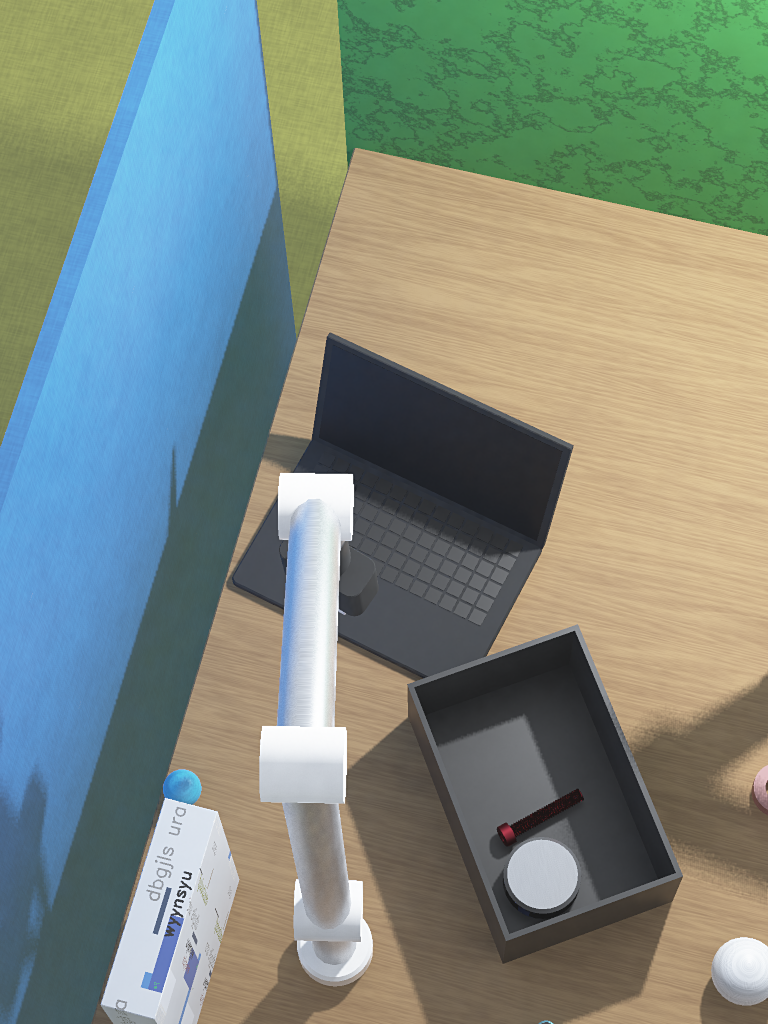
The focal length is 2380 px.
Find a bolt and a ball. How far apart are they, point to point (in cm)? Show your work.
Bolt: at (537, 817), depth ≈ 263.3 cm
Ball: at (182, 787), depth ≈ 263.2 cm
Gap across the image ≈ 39.5 cm
Depth gap = 263.3 - 263.2 = 0.1 cm
Straight-line distance = √(gap across the image² + depth gap²) = √(39.5² + 0.1²) = 39.5 cm
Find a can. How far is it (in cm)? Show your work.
Pixel: (541, 877)
Opposite edges: (542, 837), (542, 918)
Apparent span = 918 - 837 = 81 px
True span ≈ 8.8 cm
Distance = focal length · true span / apparent span = 2380 · 8.8 / 81 = 258.6 cm
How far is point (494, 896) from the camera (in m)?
2.501
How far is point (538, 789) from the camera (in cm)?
266.4
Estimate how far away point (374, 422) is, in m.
2.742
